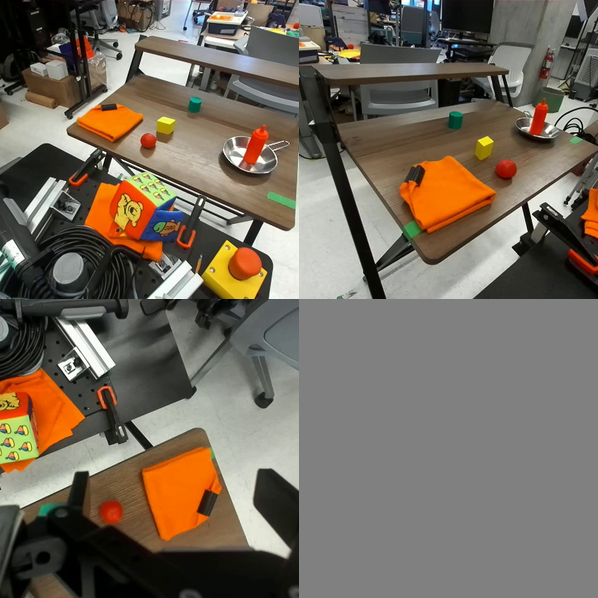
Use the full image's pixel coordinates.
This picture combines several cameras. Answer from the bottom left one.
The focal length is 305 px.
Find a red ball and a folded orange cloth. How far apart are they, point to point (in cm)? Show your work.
Red ball: pixel (110, 511), depth ≈ 57.4 cm
Folded orange cloth: pixel (179, 494), depth ≈ 61.4 cm
Offset across the image ≈ 13.9 cm
Depth offset = 61.4 - 57.4 = 4.0 cm
Distance = sqrt(offset across the image^2 + depth offset^2) = sqrt(13.9^2 + 4.0^2) = 14.5 cm
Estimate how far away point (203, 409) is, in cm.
141.1
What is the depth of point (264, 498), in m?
0.152
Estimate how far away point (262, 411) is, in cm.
148.0
